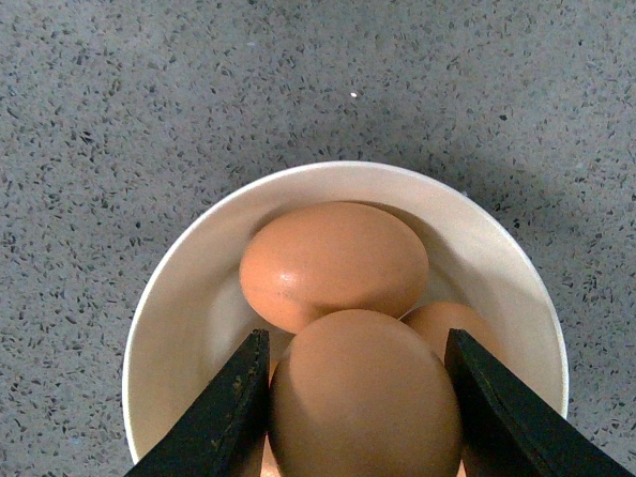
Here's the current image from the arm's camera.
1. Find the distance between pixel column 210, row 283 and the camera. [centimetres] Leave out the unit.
13.1
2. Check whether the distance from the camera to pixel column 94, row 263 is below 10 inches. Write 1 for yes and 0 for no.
1
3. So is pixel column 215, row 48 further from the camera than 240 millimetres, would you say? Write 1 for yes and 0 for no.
0
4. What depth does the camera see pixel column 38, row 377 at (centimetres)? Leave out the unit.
15.1
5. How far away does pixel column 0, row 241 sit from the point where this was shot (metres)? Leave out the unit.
0.155
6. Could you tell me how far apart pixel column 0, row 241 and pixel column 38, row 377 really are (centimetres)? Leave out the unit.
5.2
